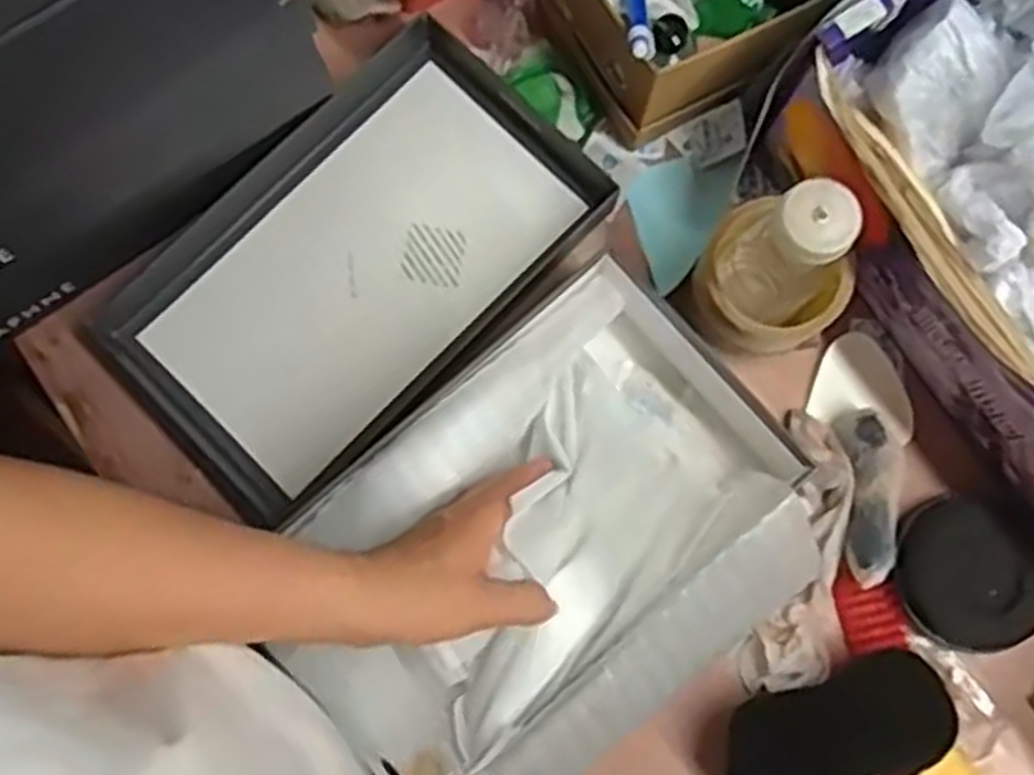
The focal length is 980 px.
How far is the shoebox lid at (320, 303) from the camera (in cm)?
65.4
